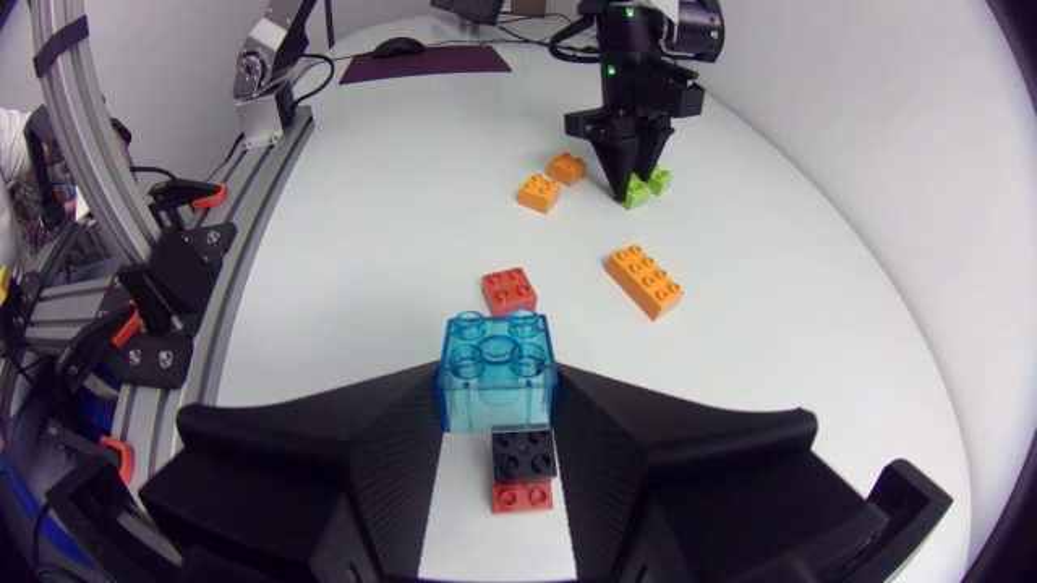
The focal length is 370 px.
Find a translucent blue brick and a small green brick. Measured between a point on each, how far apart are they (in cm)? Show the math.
Translucent blue brick: at (498, 373), depth: about 9.3 cm
Small green brick: at (660, 178), depth: about 38.9 cm
Difference in the image plane: about 22.5 cm
Depth difference = 38.9 - 9.3 = 29.6 cm
Distance = sqrt(difference in the image plane^2 + depth difference^2) = sqrt(22.5^2 + 29.6^2) = 37.2 cm
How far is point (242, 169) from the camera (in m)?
0.32
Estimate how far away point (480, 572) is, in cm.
15.2
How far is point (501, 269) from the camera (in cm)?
30.3
